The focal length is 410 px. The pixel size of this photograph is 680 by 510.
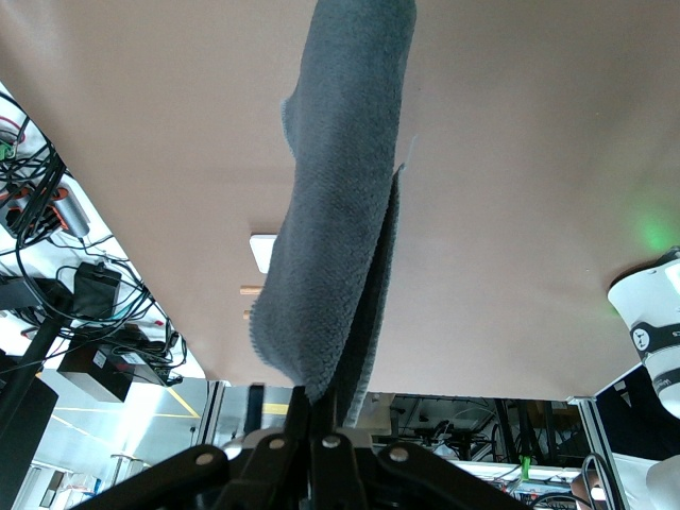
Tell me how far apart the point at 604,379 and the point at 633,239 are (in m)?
0.596

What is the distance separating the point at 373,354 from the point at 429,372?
3.320 feet

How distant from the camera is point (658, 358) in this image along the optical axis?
0.631m

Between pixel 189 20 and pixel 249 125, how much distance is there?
138 millimetres

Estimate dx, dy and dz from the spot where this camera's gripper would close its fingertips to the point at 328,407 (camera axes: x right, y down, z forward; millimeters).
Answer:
(6, -8, -23)

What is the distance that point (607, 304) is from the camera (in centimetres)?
81.9

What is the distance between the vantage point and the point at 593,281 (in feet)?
2.494

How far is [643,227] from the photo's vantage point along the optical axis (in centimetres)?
64.6

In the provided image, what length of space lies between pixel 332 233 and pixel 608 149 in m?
0.536

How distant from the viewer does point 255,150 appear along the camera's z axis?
1.899 feet

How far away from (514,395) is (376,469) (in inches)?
49.95

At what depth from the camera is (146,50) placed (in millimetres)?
476

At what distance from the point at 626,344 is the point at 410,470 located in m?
1.063

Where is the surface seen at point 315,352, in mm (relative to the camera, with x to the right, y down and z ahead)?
(-10, 34, 148)

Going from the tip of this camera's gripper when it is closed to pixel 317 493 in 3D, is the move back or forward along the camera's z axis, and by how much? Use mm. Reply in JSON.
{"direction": "back", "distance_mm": 75}

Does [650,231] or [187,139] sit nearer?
[187,139]

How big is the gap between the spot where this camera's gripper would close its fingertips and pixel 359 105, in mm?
126

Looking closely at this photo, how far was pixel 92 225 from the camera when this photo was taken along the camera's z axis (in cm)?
76.7

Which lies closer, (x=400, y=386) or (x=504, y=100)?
(x=504, y=100)

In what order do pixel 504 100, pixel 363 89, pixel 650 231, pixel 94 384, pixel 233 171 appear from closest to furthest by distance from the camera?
pixel 363 89 → pixel 504 100 → pixel 233 171 → pixel 650 231 → pixel 94 384

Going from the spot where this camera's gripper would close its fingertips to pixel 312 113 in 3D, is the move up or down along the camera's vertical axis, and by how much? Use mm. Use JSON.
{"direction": "up", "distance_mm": 123}

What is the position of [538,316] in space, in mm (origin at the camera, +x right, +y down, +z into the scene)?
(415, 126, 868)

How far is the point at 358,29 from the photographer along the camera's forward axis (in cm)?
18.1

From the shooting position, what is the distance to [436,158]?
570 millimetres

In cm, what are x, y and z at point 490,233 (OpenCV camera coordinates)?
(24.4, -3.9, 67.9)

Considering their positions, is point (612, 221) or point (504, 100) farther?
point (612, 221)

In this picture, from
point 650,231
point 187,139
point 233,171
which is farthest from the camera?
point 650,231
